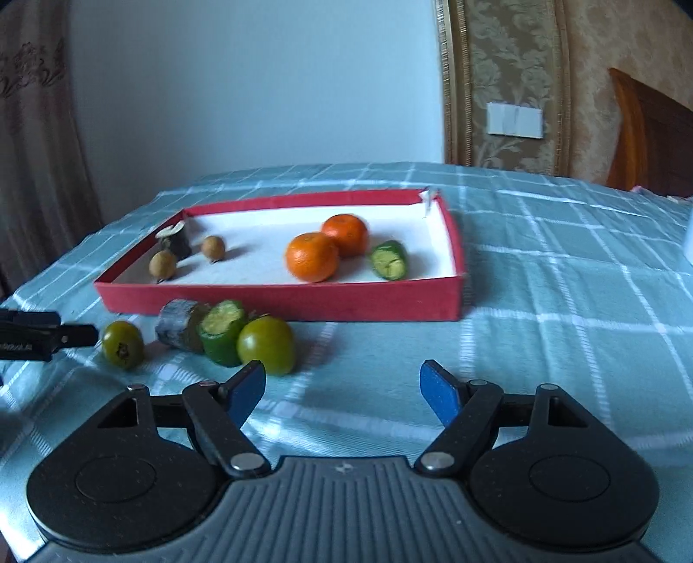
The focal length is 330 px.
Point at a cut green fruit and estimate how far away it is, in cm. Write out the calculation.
Location: (388, 257)
Edges: (372, 264), (407, 257)
Apparent span = √((407 − 372)² + (264 − 257)²) = 36 px
Actual span ≈ 2.8 cm
Depth = focal length × actual span ÷ apparent span = 330 × 2.8 ÷ 36 = 25.7 cm
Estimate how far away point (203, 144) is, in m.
0.867
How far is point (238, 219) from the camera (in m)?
0.384
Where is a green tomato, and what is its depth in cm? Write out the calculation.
Location: (265, 339)
Edges: (238, 336), (294, 351)
Apparent span = √((294 − 238)² + (351 − 336)²) = 58 px
Actual span ≈ 3.3 cm
Depth = focal length × actual span ÷ apparent span = 330 × 3.3 ÷ 58 = 18.8 cm
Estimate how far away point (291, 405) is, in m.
0.165
